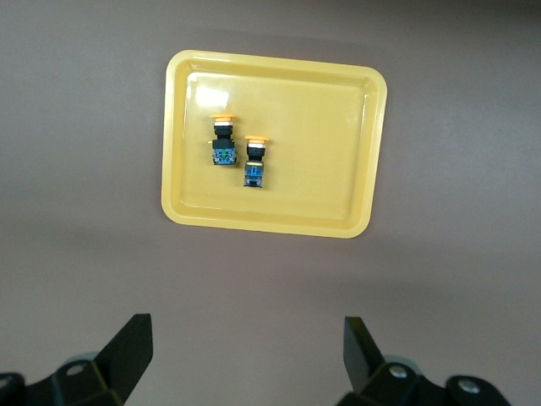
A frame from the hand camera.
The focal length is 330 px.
**Question:** How far is it, along the gripper's heading, from the fingertips to the yellow tray @ [318, 110] (cm)?
**Answer:** approx. 38.0 cm

**Question:** In the tool frame, what's the up/down move from the current aim to the yellow tray @ [318, 110] (cm)?
**Answer:** up 16.7 cm

**Question:** What lateral correction lines the TCP up with the yellow tray @ [318, 110] (cm)?
**Answer:** right 8.7 cm

